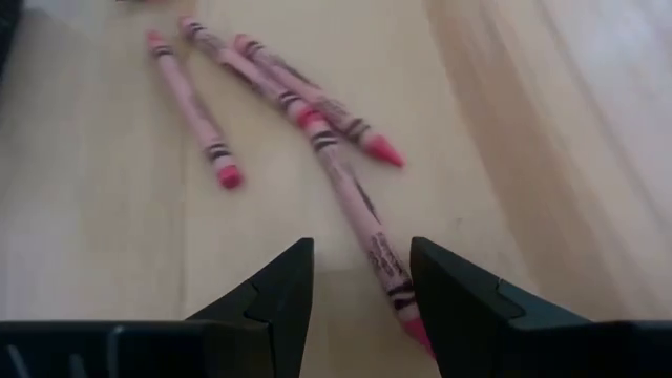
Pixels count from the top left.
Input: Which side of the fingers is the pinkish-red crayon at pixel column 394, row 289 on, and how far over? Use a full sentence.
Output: The horizontal offset in the image from the tool tip to the pinkish-red crayon at pixel column 394, row 289 is 0.9 cm right.
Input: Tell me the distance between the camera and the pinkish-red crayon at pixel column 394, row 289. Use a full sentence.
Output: The pinkish-red crayon at pixel column 394, row 289 lies at roughly 10.6 cm from the camera.
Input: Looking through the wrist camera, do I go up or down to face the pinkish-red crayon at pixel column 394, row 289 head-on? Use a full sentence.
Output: To aim directly at the pinkish-red crayon at pixel column 394, row 289, the end effector must shift, in its own camera frame, down.
